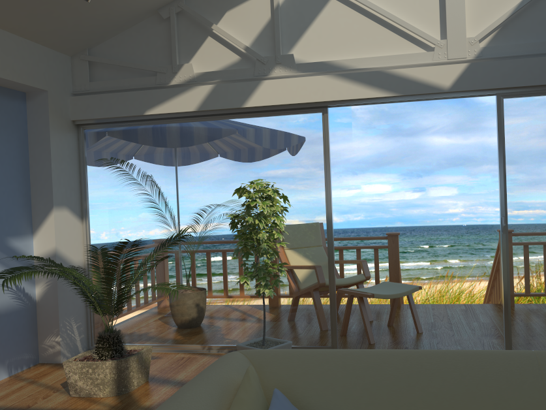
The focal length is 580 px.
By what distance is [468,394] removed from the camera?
2.00 m

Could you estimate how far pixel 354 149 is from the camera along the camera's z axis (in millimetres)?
10958

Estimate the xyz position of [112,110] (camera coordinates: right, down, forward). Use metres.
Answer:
(-1.35, -0.80, 4.92)

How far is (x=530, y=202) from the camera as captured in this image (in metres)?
4.21

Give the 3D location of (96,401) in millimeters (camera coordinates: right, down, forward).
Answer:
(-1142, 1268, 3780)

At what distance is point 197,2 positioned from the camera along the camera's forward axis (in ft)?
15.8

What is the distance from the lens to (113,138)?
506 cm

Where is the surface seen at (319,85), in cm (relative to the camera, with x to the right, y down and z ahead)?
(37, -93, 449)

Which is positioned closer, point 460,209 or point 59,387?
point 59,387

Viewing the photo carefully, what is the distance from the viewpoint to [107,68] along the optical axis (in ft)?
16.5

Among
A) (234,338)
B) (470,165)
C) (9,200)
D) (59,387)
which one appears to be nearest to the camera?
(59,387)

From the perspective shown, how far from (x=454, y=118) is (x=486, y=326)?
6.15 metres

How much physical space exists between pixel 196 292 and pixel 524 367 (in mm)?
3274

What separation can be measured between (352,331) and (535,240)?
6.20ft

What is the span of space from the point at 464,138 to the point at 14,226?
8282 millimetres

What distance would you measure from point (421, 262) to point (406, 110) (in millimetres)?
2867

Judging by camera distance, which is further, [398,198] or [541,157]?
[398,198]

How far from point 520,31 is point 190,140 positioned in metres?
2.72

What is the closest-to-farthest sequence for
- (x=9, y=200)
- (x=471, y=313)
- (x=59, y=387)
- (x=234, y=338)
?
(x=59, y=387) < (x=9, y=200) < (x=234, y=338) < (x=471, y=313)

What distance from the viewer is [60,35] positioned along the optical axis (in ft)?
15.2

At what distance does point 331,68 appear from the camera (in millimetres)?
4520

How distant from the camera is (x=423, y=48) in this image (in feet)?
14.4

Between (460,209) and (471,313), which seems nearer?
(471,313)
